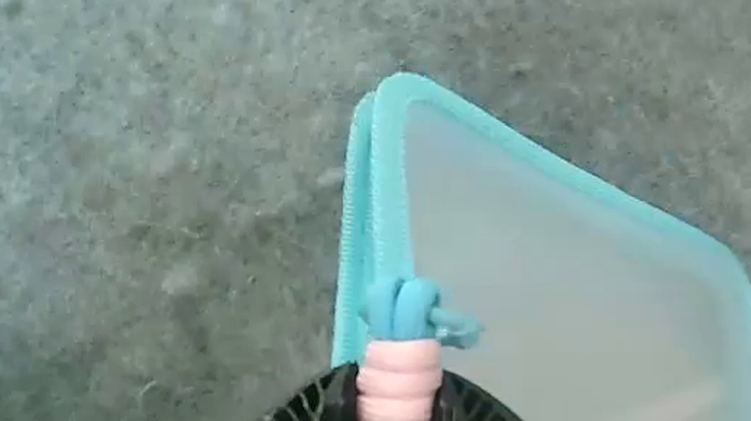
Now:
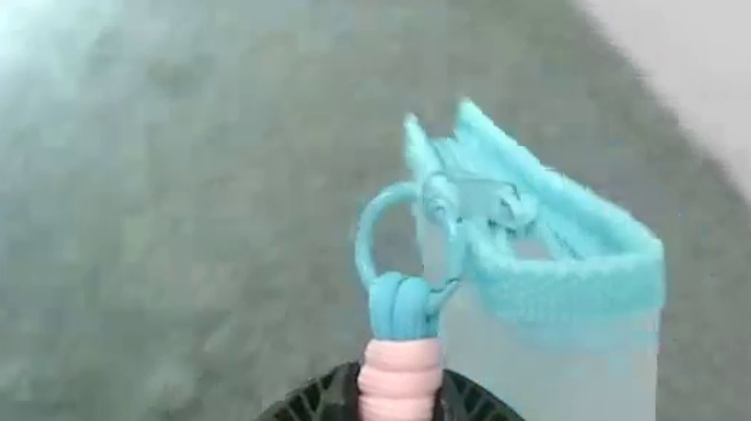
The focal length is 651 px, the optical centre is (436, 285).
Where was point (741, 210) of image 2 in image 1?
out of view
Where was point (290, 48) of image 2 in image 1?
out of view
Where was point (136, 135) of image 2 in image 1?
out of view
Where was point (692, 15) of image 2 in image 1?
out of view
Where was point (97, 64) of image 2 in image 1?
out of view
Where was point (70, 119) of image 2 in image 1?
out of view
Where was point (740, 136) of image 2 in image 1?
out of view
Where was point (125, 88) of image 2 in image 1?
out of view
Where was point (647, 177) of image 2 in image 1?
out of view
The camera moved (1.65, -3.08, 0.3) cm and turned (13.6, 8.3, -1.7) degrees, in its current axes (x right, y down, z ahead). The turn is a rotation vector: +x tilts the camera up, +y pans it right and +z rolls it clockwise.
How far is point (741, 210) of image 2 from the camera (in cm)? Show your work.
Same point in image 1: out of view, so can't triangulate
Estimated depth ≈ 39.4 cm
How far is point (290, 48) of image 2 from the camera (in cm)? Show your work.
Same point in image 1: out of view, so can't triangulate
Estimated depth ≈ 33.0 cm
